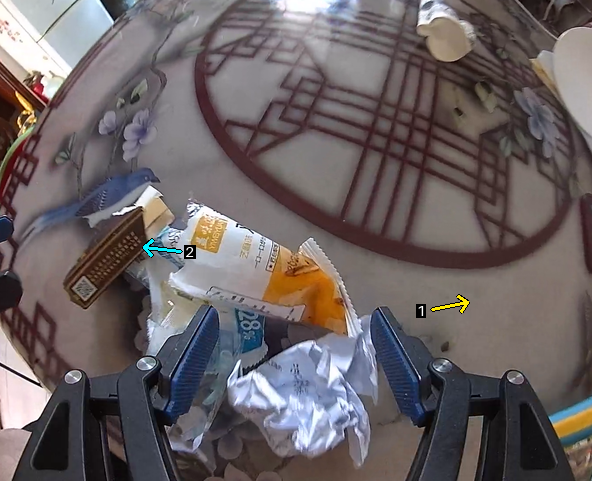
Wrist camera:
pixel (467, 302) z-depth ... 0.153 m.
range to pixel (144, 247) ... 0.148 m.
